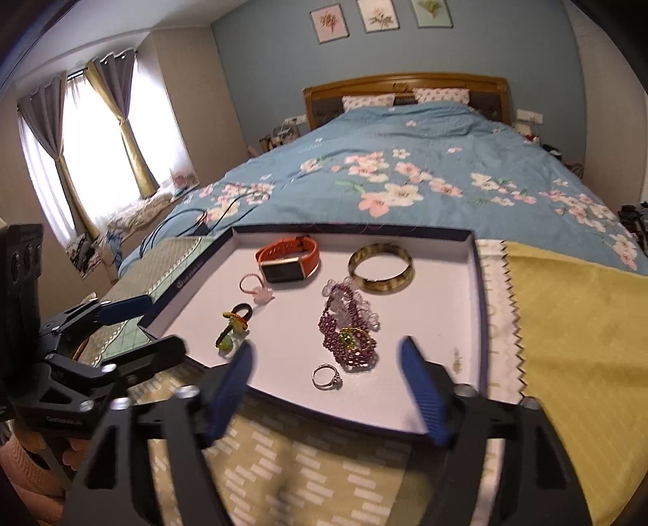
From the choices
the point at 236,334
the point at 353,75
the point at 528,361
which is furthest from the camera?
the point at 353,75

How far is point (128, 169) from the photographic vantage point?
1.70 m

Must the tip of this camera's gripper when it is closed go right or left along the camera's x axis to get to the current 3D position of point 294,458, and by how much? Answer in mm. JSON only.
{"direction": "left", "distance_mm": 20}

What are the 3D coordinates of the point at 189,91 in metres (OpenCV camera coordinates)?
(-1.368, -1.908, 1.677)

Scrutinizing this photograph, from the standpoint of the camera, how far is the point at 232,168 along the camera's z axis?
8.127 ft

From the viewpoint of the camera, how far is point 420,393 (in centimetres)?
8.1

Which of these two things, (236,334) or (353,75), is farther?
(353,75)

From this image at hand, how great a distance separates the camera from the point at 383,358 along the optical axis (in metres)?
0.17

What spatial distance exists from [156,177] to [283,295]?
2662mm

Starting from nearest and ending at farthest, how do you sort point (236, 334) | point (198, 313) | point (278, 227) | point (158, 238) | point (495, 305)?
point (495, 305), point (236, 334), point (198, 313), point (278, 227), point (158, 238)

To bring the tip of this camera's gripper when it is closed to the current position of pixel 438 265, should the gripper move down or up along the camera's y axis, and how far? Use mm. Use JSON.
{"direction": "up", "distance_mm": 51}

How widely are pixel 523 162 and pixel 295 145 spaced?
1.21 m

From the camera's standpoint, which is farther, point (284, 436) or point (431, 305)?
point (431, 305)

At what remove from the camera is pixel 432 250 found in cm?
23.0

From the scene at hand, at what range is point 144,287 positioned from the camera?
32.0cm

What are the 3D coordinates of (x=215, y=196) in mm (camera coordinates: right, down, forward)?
(-465, -356, 937)

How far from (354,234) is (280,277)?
0.294 feet

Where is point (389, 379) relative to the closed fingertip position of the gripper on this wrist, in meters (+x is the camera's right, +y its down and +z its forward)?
(0.042, 0.030, 0.024)

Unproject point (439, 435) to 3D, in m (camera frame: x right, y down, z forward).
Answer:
(0.035, 0.048, 0.060)

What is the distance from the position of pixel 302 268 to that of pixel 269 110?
2.71 m

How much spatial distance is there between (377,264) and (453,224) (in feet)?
0.79

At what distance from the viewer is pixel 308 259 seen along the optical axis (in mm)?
240

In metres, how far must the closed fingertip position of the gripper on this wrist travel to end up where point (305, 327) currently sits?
0.07

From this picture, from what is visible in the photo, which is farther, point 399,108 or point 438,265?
point 399,108

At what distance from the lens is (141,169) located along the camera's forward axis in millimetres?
1756

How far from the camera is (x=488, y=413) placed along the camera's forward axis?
5.5 cm

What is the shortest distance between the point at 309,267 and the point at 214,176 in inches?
102.07
